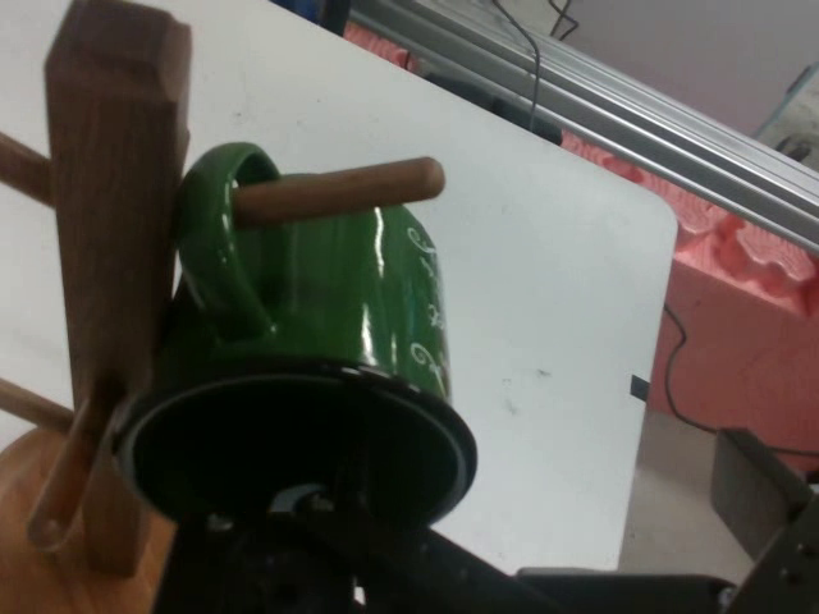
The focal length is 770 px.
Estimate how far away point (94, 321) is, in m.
0.201
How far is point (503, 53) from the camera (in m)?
0.863
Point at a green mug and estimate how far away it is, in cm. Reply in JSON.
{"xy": [302, 376], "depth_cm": 17.2}
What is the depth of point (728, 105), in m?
1.025
